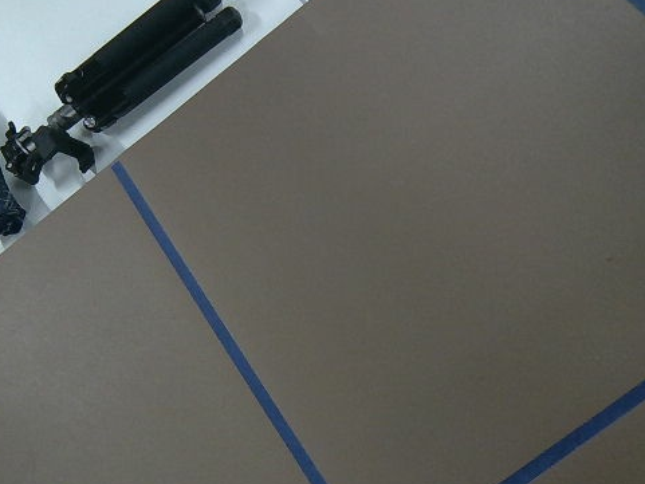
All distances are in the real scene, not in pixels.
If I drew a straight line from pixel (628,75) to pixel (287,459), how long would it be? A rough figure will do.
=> about 38 centimeters
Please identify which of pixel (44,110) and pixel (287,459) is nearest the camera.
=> pixel (287,459)
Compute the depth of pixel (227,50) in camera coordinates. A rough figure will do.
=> about 67 centimeters
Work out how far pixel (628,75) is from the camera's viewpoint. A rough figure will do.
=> about 46 centimeters
